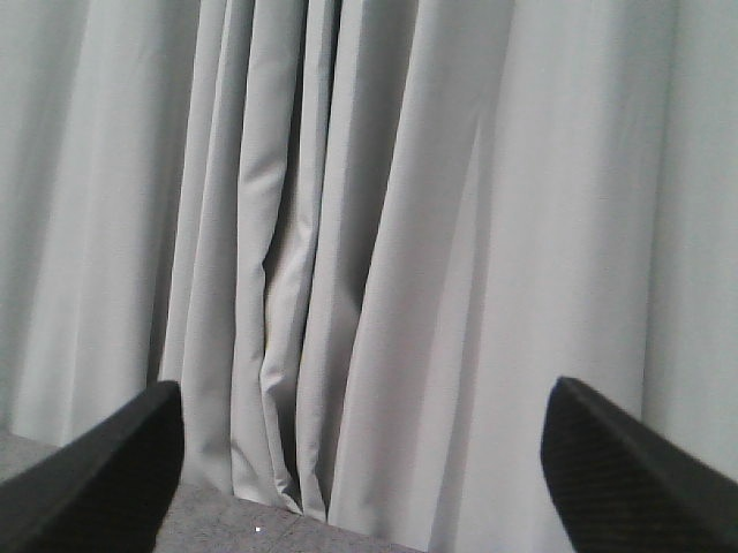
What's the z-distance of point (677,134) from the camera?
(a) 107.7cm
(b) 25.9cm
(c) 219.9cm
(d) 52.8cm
(d)
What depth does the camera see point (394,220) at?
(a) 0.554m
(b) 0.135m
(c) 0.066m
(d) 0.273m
(a)
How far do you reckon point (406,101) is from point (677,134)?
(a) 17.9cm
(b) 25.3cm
(b)
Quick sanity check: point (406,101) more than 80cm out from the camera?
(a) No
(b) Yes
(a)
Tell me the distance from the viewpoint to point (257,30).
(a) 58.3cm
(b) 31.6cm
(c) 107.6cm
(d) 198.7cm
(a)
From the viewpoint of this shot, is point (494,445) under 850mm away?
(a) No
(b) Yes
(b)
